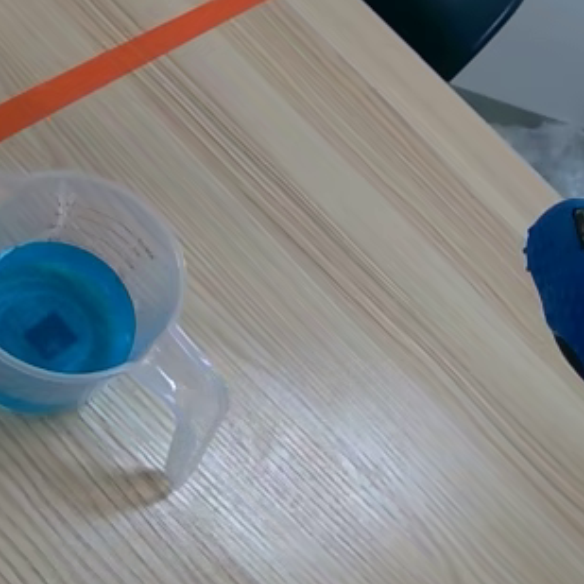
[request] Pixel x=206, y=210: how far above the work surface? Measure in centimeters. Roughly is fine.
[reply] About 0 cm.
